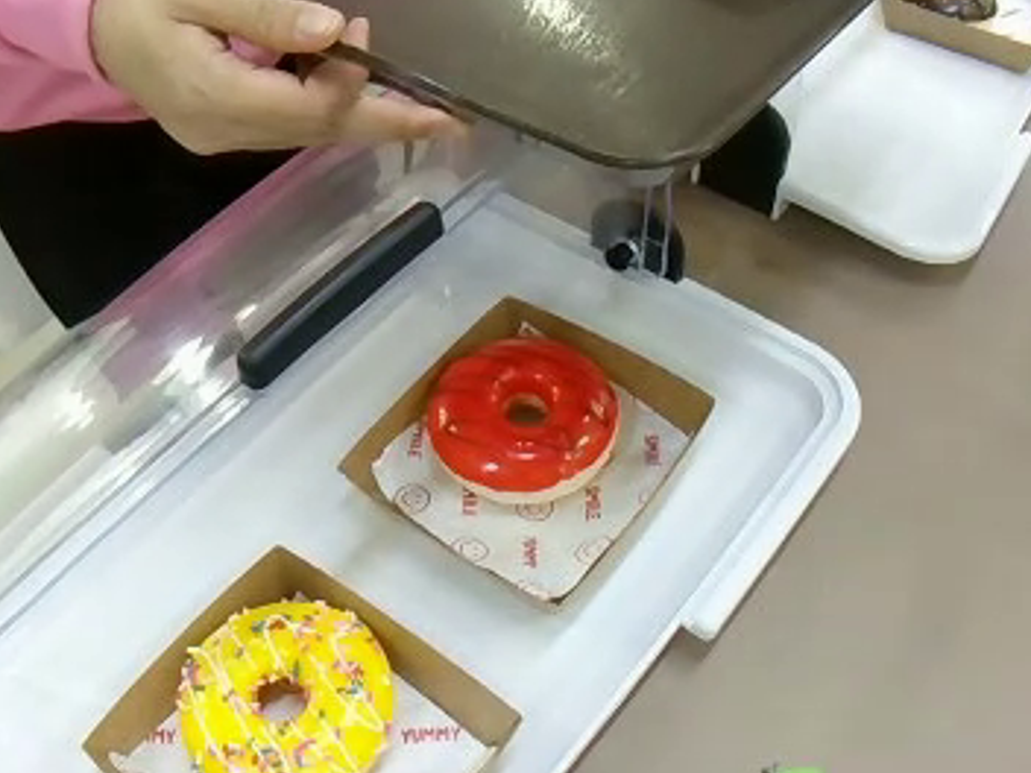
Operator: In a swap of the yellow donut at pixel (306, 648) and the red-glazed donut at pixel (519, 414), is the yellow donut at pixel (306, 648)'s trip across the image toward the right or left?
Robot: Right.
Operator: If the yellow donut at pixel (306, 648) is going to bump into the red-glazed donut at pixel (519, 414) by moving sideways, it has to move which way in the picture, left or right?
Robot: Right.
